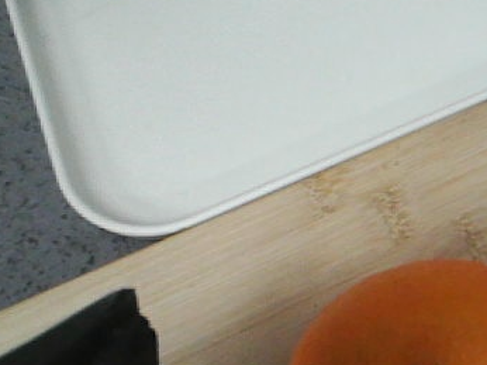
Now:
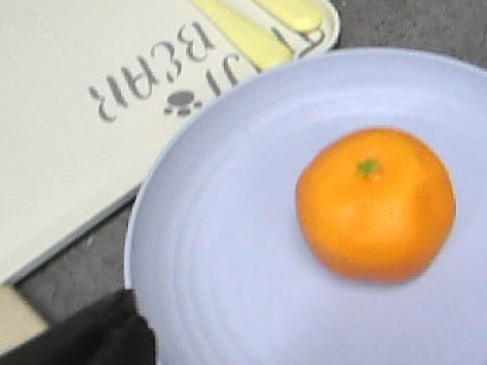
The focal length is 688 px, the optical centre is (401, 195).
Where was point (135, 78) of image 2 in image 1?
out of view
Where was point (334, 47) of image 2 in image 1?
out of view
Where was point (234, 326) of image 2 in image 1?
out of view
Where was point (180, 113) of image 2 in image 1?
out of view
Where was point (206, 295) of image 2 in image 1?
out of view
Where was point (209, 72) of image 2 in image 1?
out of view
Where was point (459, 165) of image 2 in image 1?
out of view
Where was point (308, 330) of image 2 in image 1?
out of view
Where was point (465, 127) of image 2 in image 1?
out of view
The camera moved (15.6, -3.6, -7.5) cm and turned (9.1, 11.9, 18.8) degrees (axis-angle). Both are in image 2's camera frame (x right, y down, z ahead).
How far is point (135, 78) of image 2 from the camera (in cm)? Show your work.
Match in image 1: out of view, so can't triangulate
Estimated depth ≈ 39.7 cm
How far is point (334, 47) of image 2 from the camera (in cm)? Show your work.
Match in image 1: out of view, so can't triangulate
Estimated depth ≈ 41.9 cm
